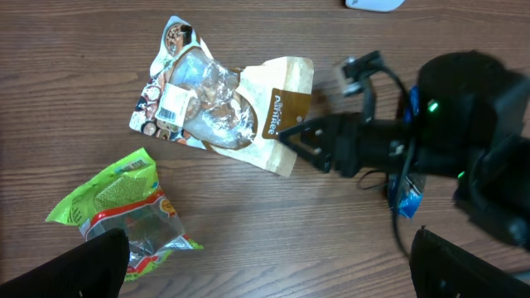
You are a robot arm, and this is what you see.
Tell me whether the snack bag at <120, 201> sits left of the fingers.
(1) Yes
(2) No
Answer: 1
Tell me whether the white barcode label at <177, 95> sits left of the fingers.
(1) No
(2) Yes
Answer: 2
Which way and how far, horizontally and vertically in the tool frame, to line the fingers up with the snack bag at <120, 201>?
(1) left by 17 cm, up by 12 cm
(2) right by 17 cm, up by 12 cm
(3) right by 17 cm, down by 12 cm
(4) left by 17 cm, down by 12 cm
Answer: 4
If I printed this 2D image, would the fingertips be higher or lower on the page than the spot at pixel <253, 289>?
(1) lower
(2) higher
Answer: 2
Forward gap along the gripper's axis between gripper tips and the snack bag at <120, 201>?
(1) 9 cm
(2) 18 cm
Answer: 2
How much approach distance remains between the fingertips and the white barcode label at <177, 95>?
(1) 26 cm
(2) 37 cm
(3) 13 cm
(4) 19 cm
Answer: 1
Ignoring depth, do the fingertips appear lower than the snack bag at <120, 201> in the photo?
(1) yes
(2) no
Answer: 1
